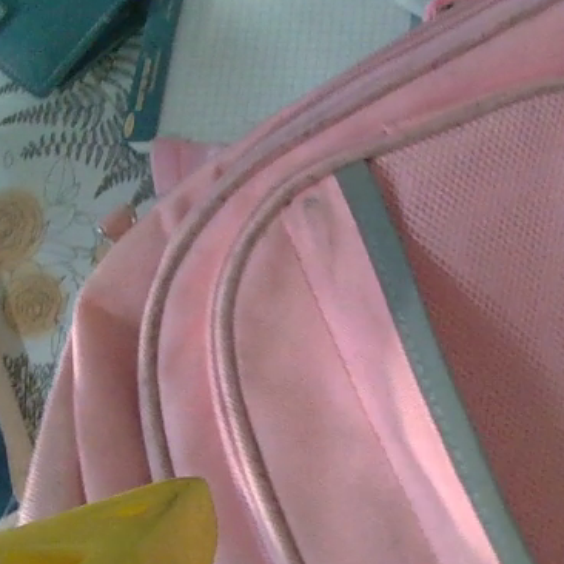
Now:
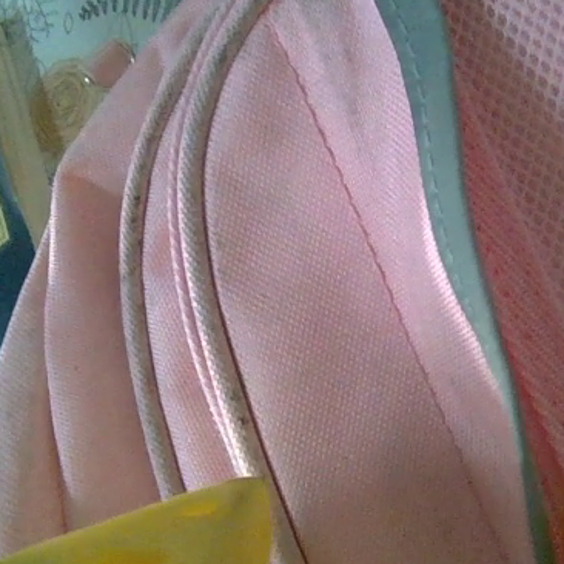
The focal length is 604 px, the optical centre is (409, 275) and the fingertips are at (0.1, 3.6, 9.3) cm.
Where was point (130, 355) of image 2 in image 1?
[147, 438]
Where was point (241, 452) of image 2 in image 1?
[261, 502]
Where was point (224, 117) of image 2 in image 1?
[249, 276]
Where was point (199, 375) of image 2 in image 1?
[225, 445]
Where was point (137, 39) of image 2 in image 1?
[80, 181]
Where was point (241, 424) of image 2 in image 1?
[259, 478]
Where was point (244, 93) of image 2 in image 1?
[262, 260]
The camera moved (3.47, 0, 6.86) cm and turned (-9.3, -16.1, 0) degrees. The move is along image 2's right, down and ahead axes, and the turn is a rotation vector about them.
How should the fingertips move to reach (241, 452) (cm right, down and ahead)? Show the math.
Same point in image 1: (261, 502)
Lens distortion: small
Corrected for the turn = (261, 502) rotated by (9.3, 16.1, 0) degrees = (437, 391)
Disparity in x = 437 - 241 = 196 px
Pixels from centre = 437 - 409 = 28 px
Depth = (focal length × move right - pixels from centre × move ahead) / disparity = (604 × 3.47 - 28 × 6.86) / 196 = (2095.88 - 192.08) / 196 = 1903.8 / 196 = 9.7 cm
Right of the camera = (x - centre x) × depth / focal length = (241 - 409) × 9.7 / 604 = -2.7 cm
Down from the camera = (y - centre y) × depth / focal length = (452 - 275) × 9.7 / 604 = 2.8 cm
Offset = (right, down, depth) - fingertips = (-2.7, 2.8, 9.7) - (0.1, 3.6, 9.3) = (-2.8, -0.8, 0.4) cm
Between the fingers? maybe
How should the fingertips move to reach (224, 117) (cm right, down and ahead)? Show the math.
Same point in image 1: (249, 276)
Lens distortion: small
Corrected for the turn = (249, 276) rotated by (9.3, 16.1, 0) degrees = (422, 178)
Disparity in x = 422 - 224 = 198 px
Pixels from centre = 422 - 409 = 13 px
Depth = (focal length × move right - pixels from centre × move ahead) / disparity = (604 × 3.47 - 13 × 6.86) / 198 = (2095.88 - 89.18) / 198 = 2006.7 / 198 = 10.1 cm
Right of the camera = (x - centre x) × depth / focal length = (224 - 409) × 10.1 / 604 = -3.1 cm
Down from the camera = (y - centre y) × depth / focal length = (117 - 275) × 10.1 / 604 = -2.6 cm
Offset = (right, down, depth) - fingertips = (-3.1, -2.6, 10.1) - (0.1, 3.6, 9.3) = (-3.2, -6.2, 0.8) cm
Between the fingers? no
